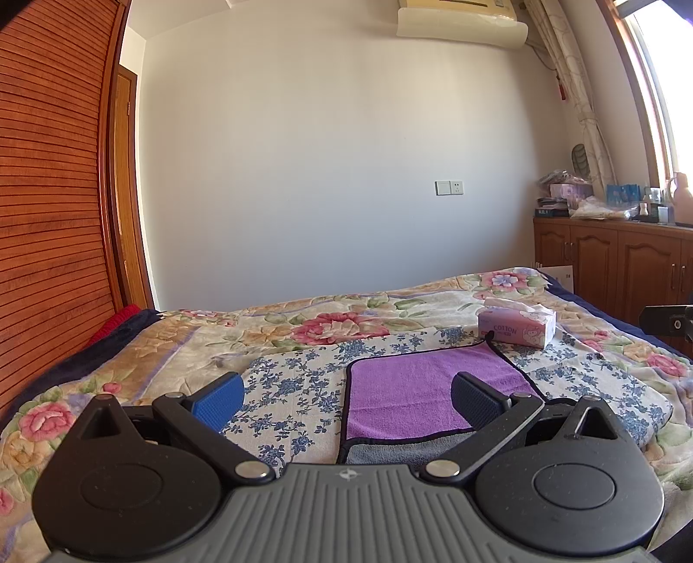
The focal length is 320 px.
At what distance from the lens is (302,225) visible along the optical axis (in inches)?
68.15

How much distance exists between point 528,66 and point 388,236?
62.30 inches

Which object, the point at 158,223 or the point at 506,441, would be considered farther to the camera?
the point at 158,223

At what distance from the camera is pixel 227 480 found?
5.8 centimetres

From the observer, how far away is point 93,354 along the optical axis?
0.59 metres

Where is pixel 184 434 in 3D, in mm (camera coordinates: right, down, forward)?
(-43, 35, 70)

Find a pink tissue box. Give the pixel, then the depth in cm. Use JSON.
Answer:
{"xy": [515, 326], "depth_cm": 55.8}

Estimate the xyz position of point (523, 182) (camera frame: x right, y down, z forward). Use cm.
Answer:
(107.3, -72.7, 169.4)

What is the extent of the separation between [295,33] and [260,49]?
238mm

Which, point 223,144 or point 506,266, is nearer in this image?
point 223,144

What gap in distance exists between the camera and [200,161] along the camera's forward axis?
160.9 cm

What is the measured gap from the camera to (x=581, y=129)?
1287 mm

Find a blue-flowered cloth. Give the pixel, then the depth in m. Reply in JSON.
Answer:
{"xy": [294, 389], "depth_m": 0.511}

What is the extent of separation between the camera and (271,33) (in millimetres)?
1420

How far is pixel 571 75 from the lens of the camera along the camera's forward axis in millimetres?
1161

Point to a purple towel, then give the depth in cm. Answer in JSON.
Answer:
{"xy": [412, 389], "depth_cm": 46.1}

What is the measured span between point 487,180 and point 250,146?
1381mm

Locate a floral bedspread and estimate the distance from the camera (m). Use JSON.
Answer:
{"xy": [346, 312], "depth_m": 0.961}

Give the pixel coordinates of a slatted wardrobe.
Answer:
[52, 216]

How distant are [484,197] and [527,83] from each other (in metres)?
0.92

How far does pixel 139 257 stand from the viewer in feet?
5.32

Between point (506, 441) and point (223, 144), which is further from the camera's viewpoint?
point (223, 144)
